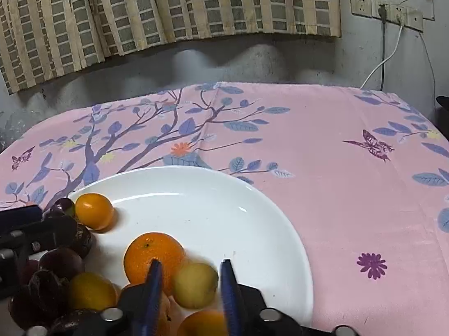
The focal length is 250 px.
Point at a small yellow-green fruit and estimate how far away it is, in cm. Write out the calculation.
Position in the image: (195, 285)
Edge pixels: (189, 309), (200, 259)
Apparent span = √((200 - 189)² + (309 - 259)²) = 51 px
Actual span ≈ 3.4 cm
Distance = focal length · actual span / apparent span = 250 · 3.4 / 51 = 16.7 cm
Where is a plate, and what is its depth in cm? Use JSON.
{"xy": [232, 195], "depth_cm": 21.7}
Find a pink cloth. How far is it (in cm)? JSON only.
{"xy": [375, 212], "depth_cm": 19.4}
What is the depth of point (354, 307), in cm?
13.9
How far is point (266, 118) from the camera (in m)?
0.358
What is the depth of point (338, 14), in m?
0.497
